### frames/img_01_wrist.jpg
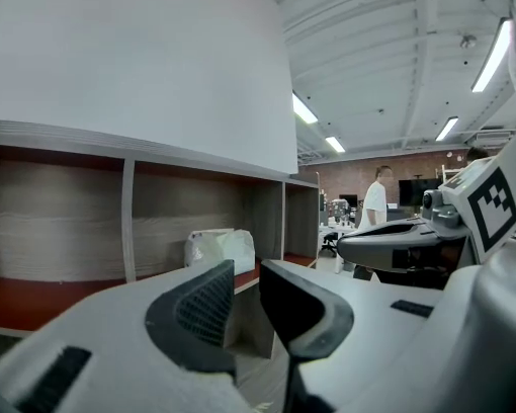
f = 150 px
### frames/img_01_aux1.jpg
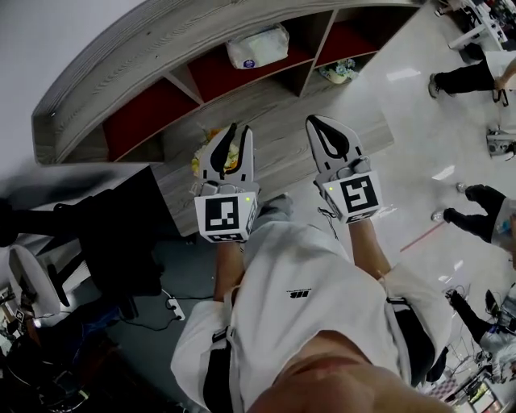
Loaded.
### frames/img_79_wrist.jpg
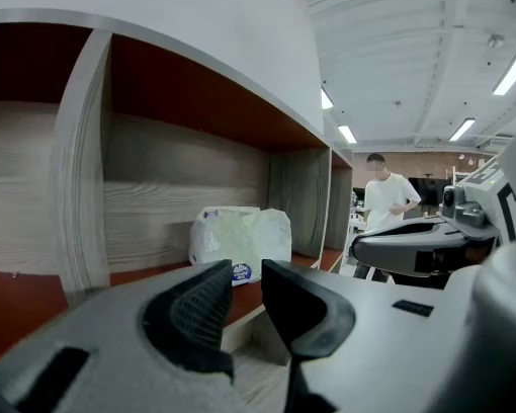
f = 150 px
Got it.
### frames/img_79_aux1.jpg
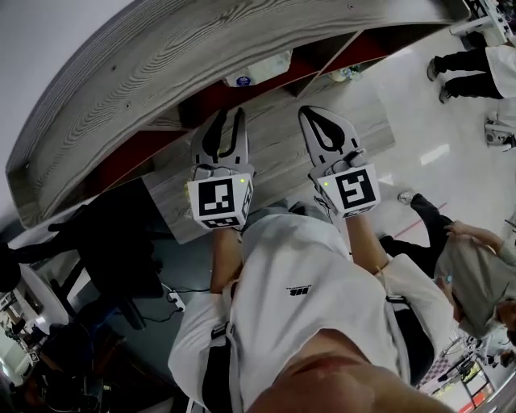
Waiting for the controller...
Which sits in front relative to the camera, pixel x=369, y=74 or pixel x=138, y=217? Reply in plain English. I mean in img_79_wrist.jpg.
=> Of pixel x=369, y=74 and pixel x=138, y=217, nearest the camera position is pixel x=138, y=217.
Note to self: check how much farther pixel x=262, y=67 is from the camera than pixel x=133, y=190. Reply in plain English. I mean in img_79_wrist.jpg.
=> The front-to-back separation from pixel x=133, y=190 back to pixel x=262, y=67 is 0.11 meters.
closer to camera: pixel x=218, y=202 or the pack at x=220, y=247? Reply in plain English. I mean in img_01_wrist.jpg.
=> Measured from the camera, the closer of pixel x=218, y=202 and the pack at x=220, y=247 is the pack at x=220, y=247.
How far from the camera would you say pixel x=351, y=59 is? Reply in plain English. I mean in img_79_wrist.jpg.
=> Pixel x=351, y=59 sits 1.15 meters from the camera.
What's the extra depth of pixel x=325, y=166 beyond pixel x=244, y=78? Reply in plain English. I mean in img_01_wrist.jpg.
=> Behind pixel x=244, y=78, at a greater camera distance, sits pixel x=325, y=166, by 3.98 meters.
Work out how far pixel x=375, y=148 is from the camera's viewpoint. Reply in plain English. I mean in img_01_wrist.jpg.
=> From the look of it, pixel x=375, y=148 is 3.49 meters from the camera.
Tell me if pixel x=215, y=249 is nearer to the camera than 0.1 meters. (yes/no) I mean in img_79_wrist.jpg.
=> no
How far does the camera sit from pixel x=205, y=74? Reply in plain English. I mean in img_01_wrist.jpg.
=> In camera coordinates, pixel x=205, y=74 has a depth of 0.29 meters.
